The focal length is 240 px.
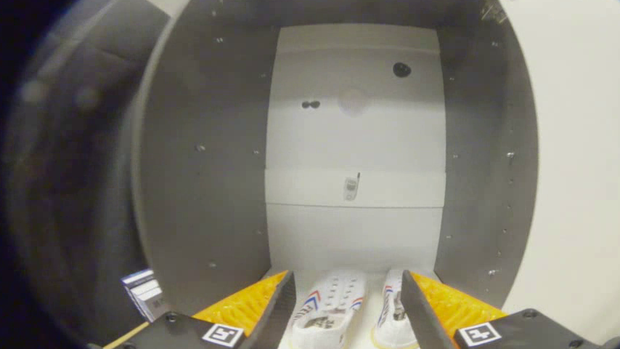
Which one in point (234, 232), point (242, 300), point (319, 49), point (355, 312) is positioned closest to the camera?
point (242, 300)

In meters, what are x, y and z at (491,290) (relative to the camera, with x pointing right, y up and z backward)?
(0.185, -0.144, -0.168)

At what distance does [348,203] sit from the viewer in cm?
42.1

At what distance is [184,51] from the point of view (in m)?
0.195

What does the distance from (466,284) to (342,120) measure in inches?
14.63

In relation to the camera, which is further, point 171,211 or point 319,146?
point 319,146

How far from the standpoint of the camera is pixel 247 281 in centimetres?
34.8

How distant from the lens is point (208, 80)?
0.832ft

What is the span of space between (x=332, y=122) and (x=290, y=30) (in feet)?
0.906

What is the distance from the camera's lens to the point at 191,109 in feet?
0.764

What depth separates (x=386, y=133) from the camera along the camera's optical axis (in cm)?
40.7

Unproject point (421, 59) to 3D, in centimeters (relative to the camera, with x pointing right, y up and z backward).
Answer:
(21.3, 27.2, -39.2)

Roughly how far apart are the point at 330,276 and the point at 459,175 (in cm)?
28.1

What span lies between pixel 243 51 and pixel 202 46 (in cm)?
11.2

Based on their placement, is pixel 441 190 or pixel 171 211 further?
pixel 441 190

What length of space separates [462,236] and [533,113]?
234 mm

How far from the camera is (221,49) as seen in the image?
0.853 ft

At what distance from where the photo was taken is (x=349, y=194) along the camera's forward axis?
420 millimetres

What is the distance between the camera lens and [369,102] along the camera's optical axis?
0.413 meters

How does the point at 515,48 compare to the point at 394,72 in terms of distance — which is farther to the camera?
the point at 394,72

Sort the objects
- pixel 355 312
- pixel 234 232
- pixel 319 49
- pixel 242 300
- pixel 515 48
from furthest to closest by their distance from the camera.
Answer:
pixel 319 49, pixel 234 232, pixel 355 312, pixel 515 48, pixel 242 300

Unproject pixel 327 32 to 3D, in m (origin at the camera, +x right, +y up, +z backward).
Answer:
(0.021, 0.350, -0.426)

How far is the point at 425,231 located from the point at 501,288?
240mm
